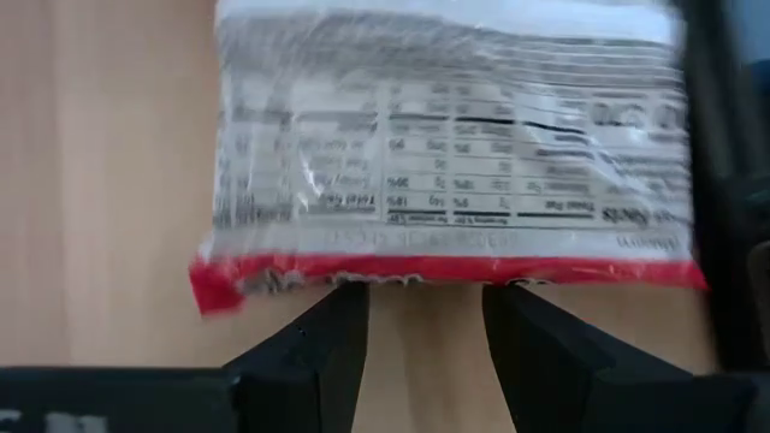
depth reading for the packet (inches):
3.8
jaw alignment to the packet (inches; count left and up as positive):
(-0.2, 1.4)
